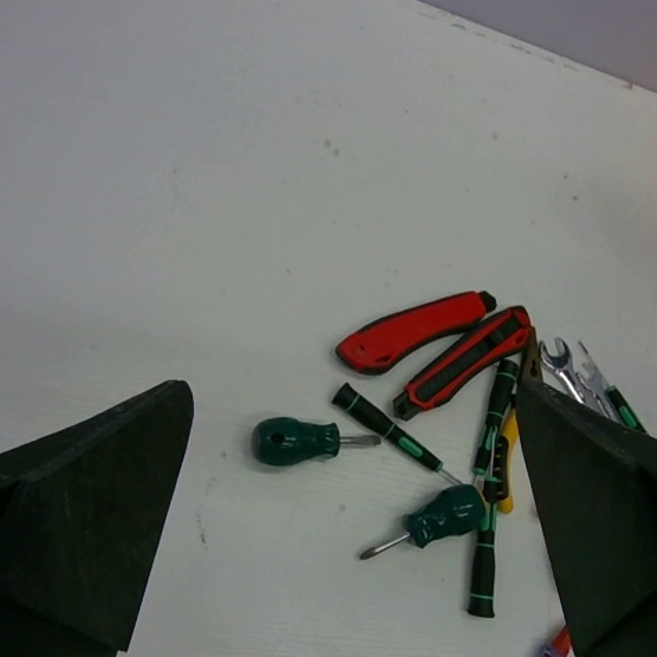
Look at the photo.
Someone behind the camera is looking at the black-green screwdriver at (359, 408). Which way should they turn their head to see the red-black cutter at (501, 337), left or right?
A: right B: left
A
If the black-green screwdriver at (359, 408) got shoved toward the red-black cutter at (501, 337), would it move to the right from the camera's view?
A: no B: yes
B
